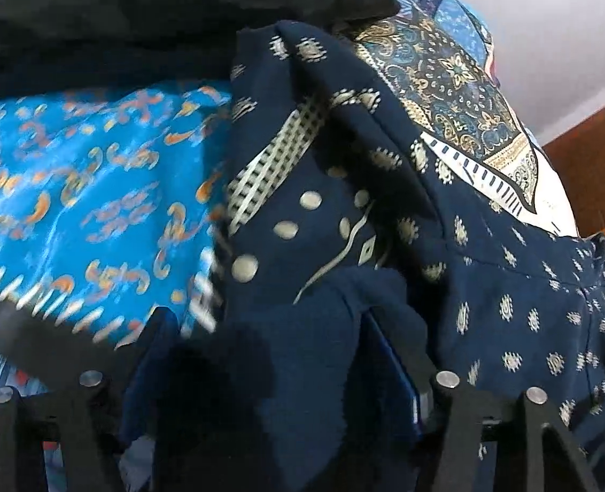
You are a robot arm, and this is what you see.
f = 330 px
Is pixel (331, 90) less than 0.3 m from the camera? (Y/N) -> Y.
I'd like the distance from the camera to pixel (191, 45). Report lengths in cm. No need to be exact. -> 14 cm or so.
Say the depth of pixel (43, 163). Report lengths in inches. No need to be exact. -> The depth is 5 in.
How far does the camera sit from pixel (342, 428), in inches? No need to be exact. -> Looks like 4 in.
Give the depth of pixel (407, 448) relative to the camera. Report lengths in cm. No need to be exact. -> 7 cm.
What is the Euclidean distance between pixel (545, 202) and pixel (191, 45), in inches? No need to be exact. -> It's about 13 in.
